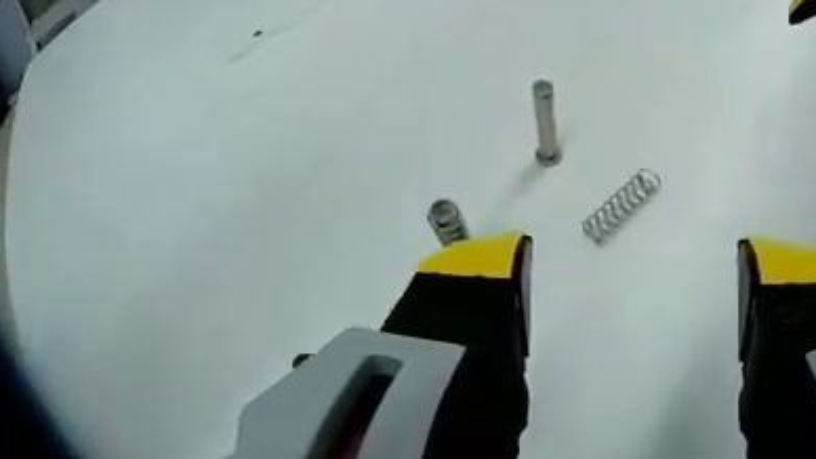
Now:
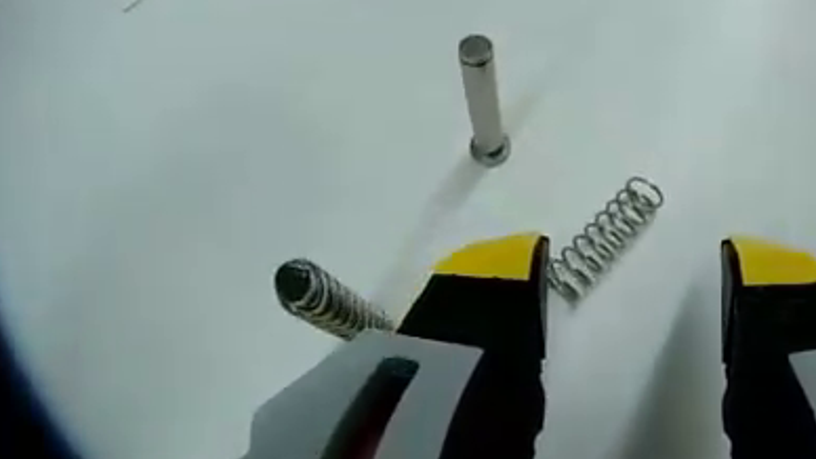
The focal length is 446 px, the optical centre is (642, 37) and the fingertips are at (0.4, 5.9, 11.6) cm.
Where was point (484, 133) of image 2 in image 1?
[545, 144]
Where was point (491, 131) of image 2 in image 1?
[549, 142]
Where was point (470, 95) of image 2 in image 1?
[538, 118]
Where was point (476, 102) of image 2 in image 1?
[542, 122]
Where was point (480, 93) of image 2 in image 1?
[545, 117]
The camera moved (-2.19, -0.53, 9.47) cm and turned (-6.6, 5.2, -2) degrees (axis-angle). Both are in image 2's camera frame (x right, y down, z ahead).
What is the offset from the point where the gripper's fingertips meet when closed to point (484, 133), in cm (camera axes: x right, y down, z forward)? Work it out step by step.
Same point in image 1: (545, 144)
Lens distortion: small
Without the rotation = (545, 144) rotated by (6.6, -5.2, 2) degrees = (501, 89)
Parallax in y = 89 − 133 = -44 px
Pixels from centre = 89 − 37 = 52 px
Depth = (focal length × move down − pixels from centre × move ahead) / parallax = (446 × (-0.53) − 52 × 9.47) / (-44) = (-236.38 − 492.44) / (-44) = -728.82 / (-44) = 16.6 cm
Right of the camera ≈ -6.2 cm
Down from the camera ≈ 3.8 cm
From the fingertips = (right, down, depth) − fingertips = (-6.2, 3.8, 16.6) − (0.4, 5.9, 11.6) = (-6.6, -2.1, 5.0) cm
Between the fingers? no
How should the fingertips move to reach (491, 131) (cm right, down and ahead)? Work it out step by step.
Same point in image 1: (549, 142)
Lens distortion: small
Without the rotation = (549, 142) rotated by (6.6, -5.2, 2) degrees = (505, 87)
Parallax in y = 87 − 131 = -44 px
Pixels from centre = 87 − 37 = 50 px
Depth = (focal length × move down − pixels from centre × move ahead) / parallax = (446 × (-0.53) − 50 × 9.47) / (-44) = (-236.38 − 473.5) / (-44) = -709.88 / (-44) = 16.1 cm
Right of the camera ≈ -5.8 cm
Down from the camera ≈ 3.6 cm
From the fingertips = (right, down, depth) − fingertips = (-5.8, 3.6, 16.1) − (0.4, 5.9, 11.6) = (-6.2, -2.3, 4.5) cm
Between the fingers? no
